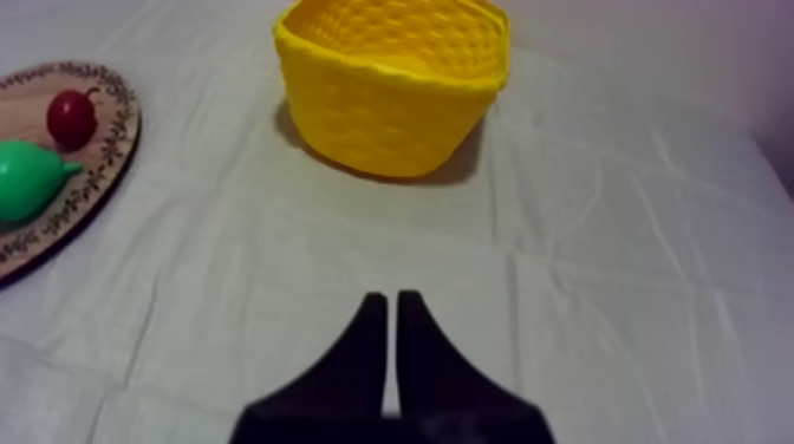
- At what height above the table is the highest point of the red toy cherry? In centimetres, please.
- Approx. 4.3 centimeters.
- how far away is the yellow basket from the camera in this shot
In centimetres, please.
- Approx. 29.5 centimeters.
